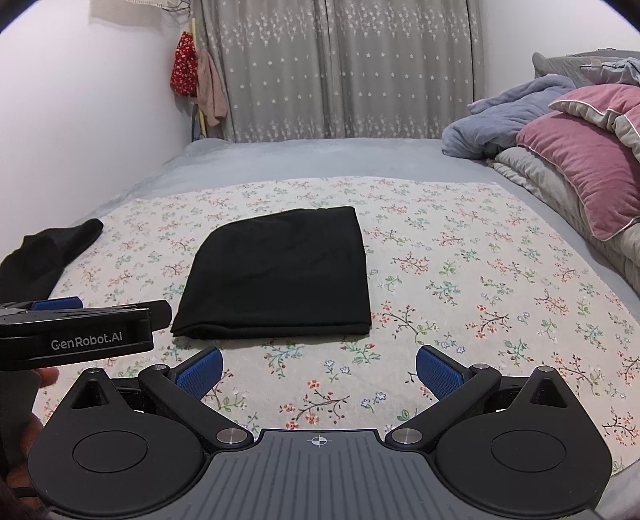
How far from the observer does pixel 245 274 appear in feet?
1.069

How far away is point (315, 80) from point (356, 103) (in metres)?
0.345

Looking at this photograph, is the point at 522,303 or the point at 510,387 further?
the point at 522,303

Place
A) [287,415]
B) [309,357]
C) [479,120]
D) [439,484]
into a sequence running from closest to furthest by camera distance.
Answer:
[439,484] < [287,415] < [309,357] < [479,120]

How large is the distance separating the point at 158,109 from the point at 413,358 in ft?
7.935

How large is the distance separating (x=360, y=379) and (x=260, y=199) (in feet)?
1.535

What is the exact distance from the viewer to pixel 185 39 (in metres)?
1.563

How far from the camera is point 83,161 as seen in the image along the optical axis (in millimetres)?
1171

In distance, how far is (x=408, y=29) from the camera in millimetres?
1506

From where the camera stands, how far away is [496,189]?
0.574 metres

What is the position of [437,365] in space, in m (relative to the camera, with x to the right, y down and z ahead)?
(0.047, 0.036, 0.113)

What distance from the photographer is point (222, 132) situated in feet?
6.859

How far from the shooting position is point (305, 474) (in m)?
0.046

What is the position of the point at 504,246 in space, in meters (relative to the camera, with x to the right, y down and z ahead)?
(0.264, -0.044, 0.377)

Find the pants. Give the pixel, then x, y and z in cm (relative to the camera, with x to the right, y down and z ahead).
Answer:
(280, 280), at (-4.5, 0.4, 31.5)

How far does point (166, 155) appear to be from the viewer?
6.379 feet

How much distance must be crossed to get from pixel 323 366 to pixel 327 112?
6.894 feet

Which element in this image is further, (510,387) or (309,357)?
(309,357)
